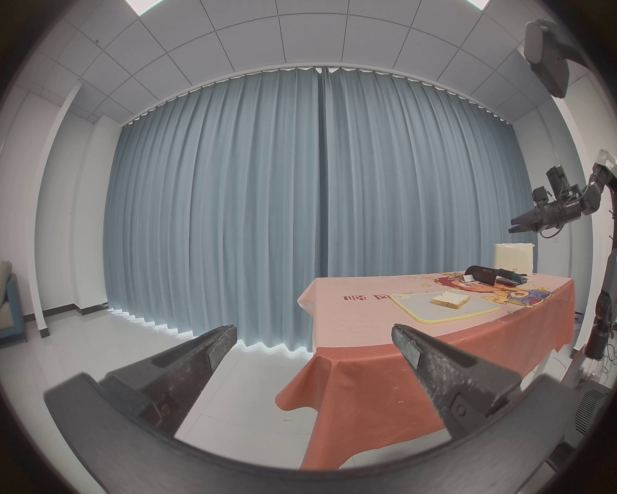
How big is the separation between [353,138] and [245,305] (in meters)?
1.545

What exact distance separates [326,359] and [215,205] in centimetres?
134.3

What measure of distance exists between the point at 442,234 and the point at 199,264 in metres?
1.937

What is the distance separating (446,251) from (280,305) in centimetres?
138.5

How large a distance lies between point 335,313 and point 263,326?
106.4 cm

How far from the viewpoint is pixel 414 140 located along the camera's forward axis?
1109 millimetres

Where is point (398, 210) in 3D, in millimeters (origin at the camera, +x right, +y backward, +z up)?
(647, -1103, 258)

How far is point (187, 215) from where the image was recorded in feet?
3.901

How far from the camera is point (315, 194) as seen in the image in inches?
44.95

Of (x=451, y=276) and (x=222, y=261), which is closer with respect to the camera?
(x=451, y=276)

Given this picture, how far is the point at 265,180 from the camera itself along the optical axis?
46.52 inches

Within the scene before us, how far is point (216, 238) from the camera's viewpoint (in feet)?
3.927

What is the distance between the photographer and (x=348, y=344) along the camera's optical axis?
23.5cm

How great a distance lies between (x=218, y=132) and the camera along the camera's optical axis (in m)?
1.174

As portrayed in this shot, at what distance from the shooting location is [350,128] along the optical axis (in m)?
1.141

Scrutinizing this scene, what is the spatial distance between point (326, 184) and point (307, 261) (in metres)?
0.572

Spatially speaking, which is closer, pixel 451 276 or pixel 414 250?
pixel 451 276

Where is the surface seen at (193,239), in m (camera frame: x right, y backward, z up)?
(-0.938, -1.196, 0.053)

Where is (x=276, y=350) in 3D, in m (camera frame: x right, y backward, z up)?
(-0.262, -1.234, -0.859)

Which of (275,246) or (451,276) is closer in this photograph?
(451,276)

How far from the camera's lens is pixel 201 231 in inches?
47.34
